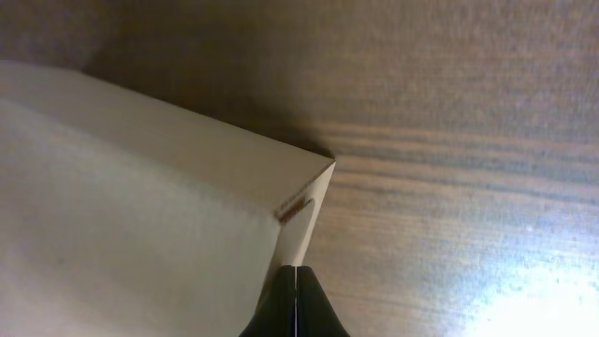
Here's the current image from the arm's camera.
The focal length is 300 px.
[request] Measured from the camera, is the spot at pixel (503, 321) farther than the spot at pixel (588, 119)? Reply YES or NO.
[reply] YES.
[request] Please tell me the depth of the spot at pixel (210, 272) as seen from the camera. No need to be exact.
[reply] Around 10 cm.
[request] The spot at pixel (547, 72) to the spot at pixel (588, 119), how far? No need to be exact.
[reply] Around 3 cm.
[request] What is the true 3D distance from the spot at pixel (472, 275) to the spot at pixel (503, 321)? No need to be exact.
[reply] Around 3 cm.
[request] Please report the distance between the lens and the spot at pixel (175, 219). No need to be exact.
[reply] Around 10 cm.
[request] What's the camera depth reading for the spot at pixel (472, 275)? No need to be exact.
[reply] Around 16 cm.
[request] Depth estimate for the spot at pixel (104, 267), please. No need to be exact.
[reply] Around 12 cm.
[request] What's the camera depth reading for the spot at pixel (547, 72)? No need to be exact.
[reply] Around 14 cm.
